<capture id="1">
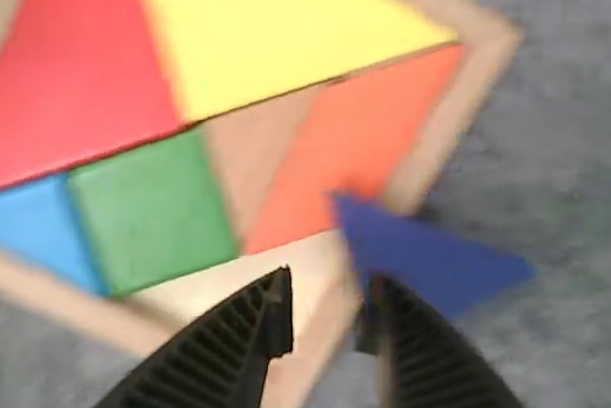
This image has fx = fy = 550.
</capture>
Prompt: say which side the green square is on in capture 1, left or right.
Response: Left

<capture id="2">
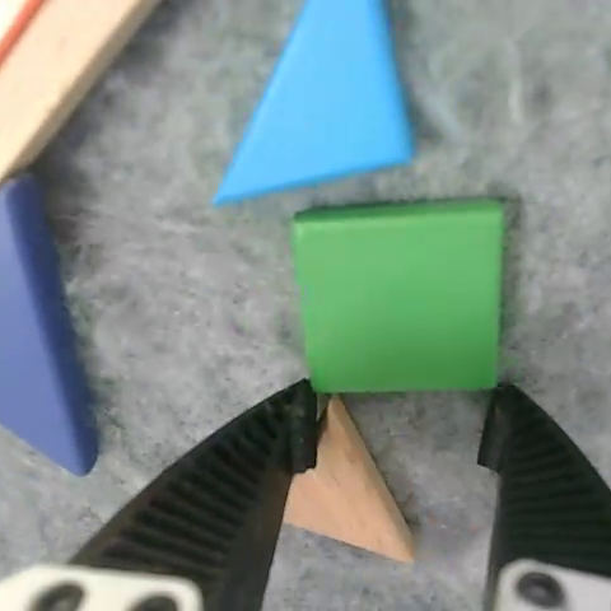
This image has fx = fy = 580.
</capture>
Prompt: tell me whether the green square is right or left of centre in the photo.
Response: Right

